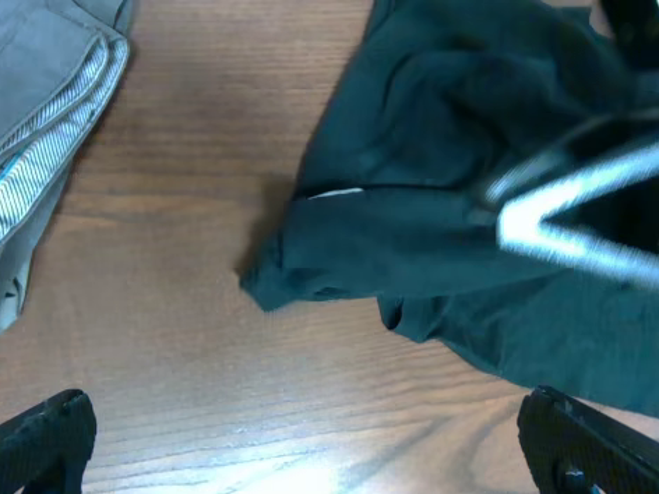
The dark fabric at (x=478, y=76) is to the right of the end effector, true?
yes
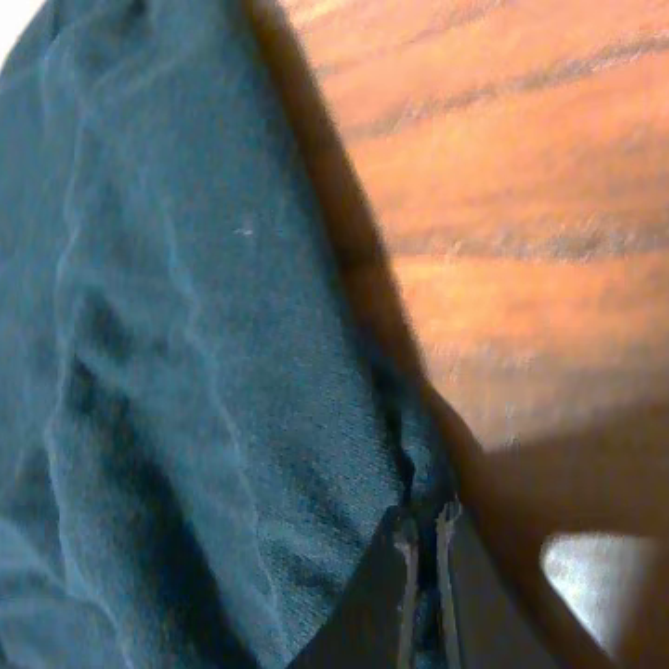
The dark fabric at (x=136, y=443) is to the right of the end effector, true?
no
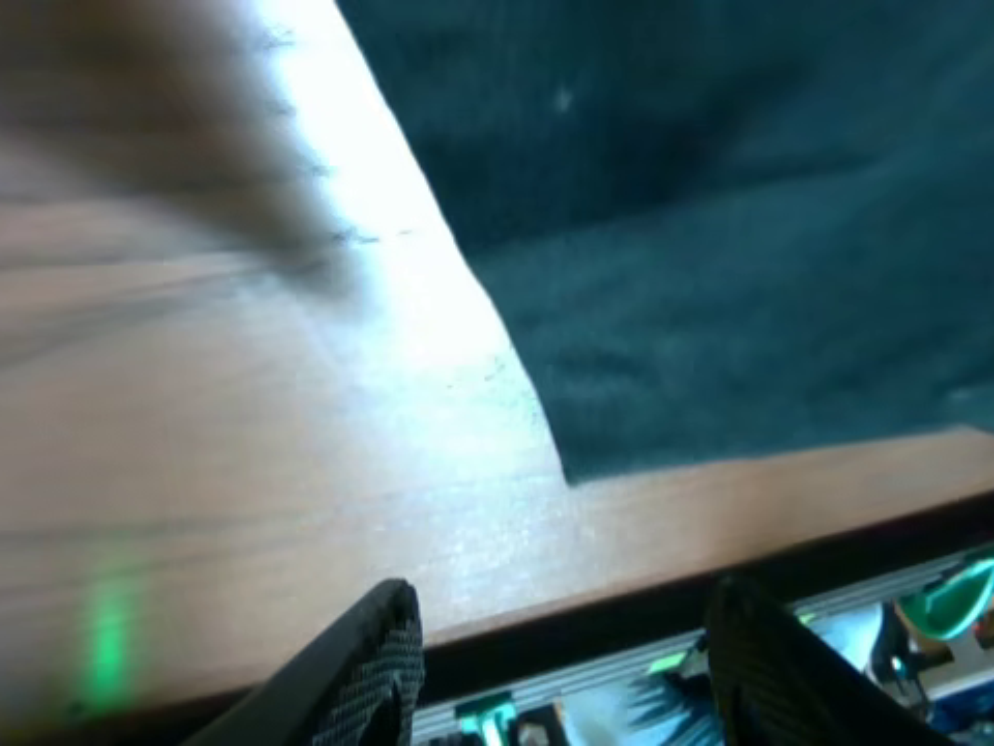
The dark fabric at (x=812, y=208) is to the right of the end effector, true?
yes
